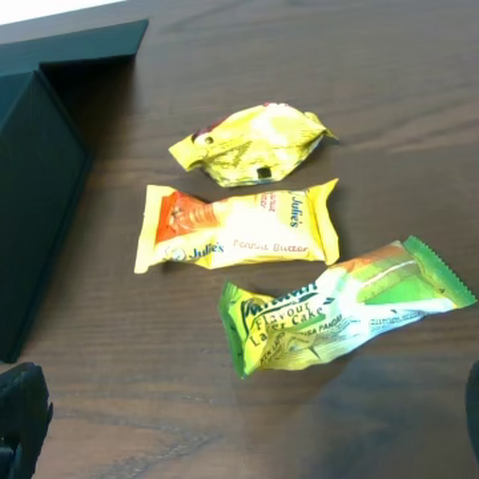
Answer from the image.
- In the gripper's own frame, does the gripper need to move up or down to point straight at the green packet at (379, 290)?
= down
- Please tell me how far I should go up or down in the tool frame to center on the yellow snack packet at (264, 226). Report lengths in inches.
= 1.1 down
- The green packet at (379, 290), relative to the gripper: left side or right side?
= right
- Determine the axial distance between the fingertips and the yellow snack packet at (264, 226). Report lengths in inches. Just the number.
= 6.3
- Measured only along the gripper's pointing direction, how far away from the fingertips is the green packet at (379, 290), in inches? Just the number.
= 4.3
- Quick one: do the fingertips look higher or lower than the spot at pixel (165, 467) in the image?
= higher
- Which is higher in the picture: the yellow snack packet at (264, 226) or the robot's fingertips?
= the yellow snack packet at (264, 226)
